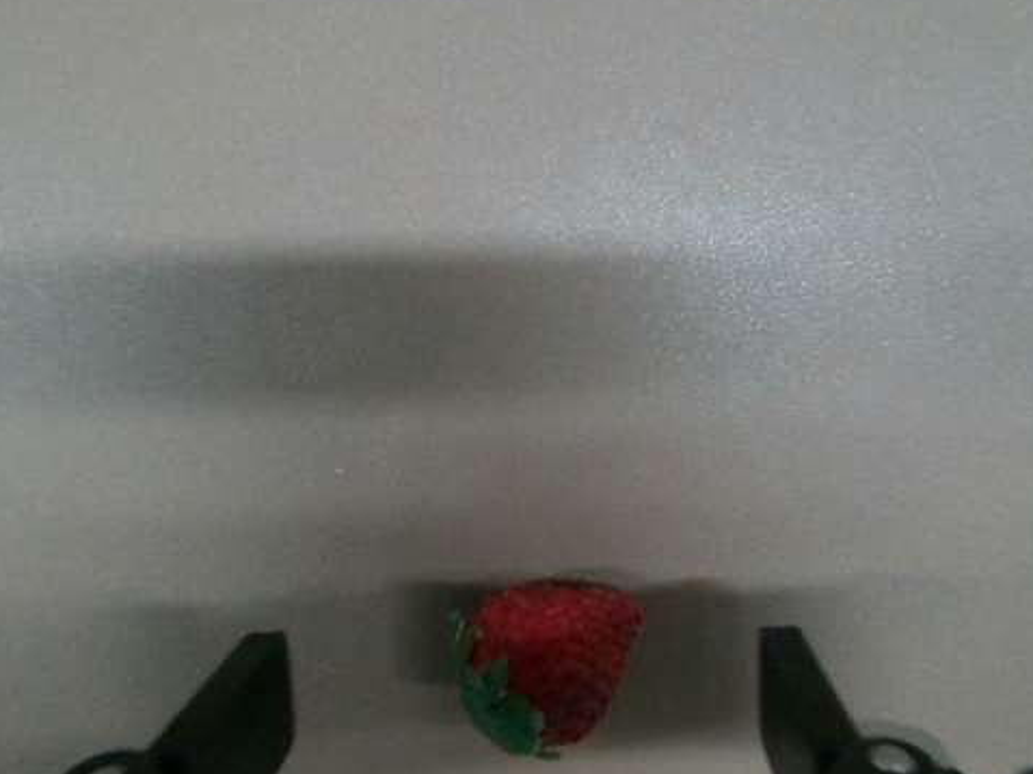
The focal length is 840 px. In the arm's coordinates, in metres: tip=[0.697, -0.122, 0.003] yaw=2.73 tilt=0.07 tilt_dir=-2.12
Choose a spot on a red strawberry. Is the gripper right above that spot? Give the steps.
Red strawberry: pixel (541, 656)
Where the gripper would land: (527, 656)
Error right in the picture: about 0.003 m
Error up in the picture: about 0.006 m
Picture right, in the arm's axes = (cos(yaw), sin(yaw)) = (cos(2.73), sin(2.73)) = (-0.916, 0.400)
Picture up, in the arm's axes = (-sin(yaw), cos(yaw)) = (-0.400, -0.916)
Move = error right * picture right + error up * picture up = 0.003 * (-0.916, 0.400) + 0.006 * (-0.400, -0.916) = (-0.005, -0.004) m
Target = tip + move = (0.697, -0.122) + (-0.005, -0.004) = (0.692, -0.126) m
Length of the move = sqrt((-0.005)^2 + (-0.004)^2) = 0.006 m
Lined up (within 0.02 m)? 0.006 < 0.02, so yes
